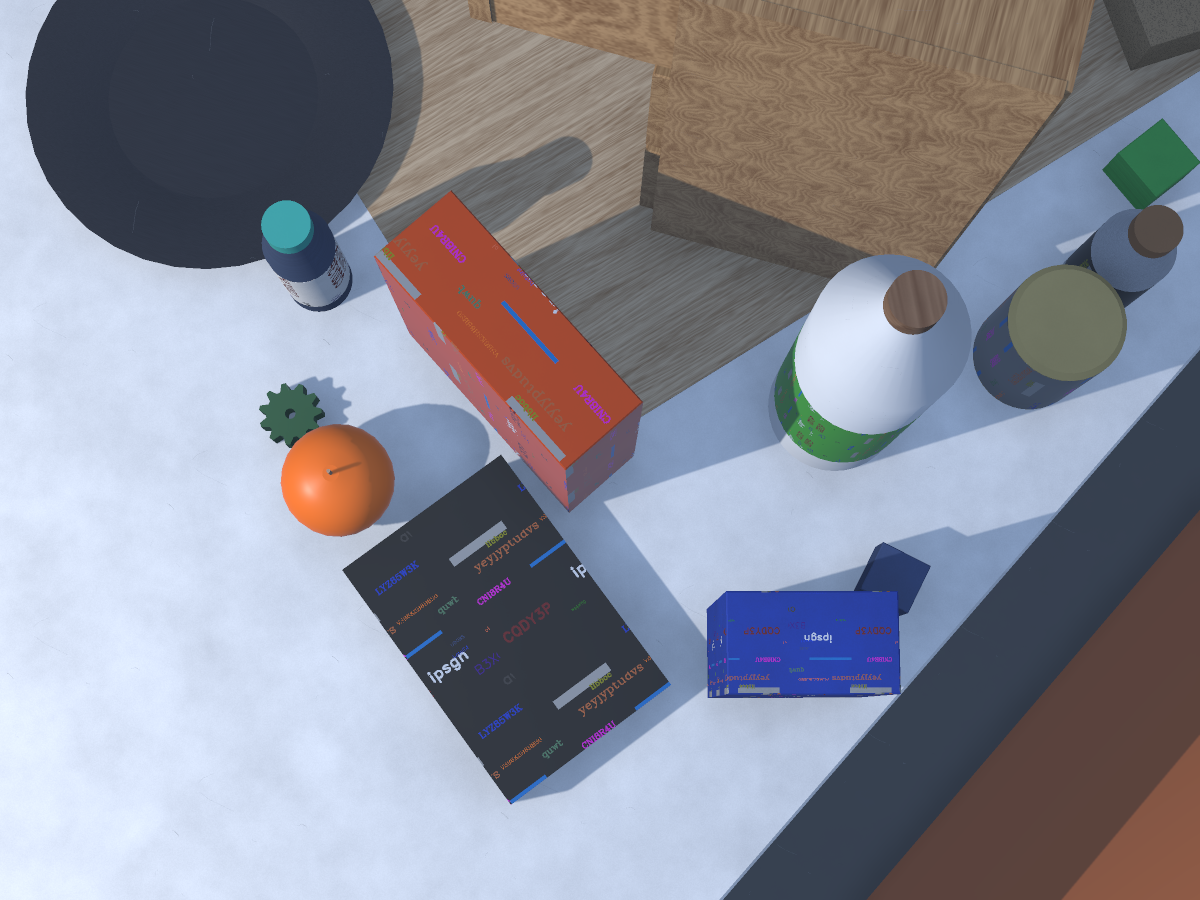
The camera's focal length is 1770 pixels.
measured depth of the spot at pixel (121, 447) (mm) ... 1190
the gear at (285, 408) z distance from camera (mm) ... 1179
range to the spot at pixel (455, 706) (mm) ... 1136
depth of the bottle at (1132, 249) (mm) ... 1087
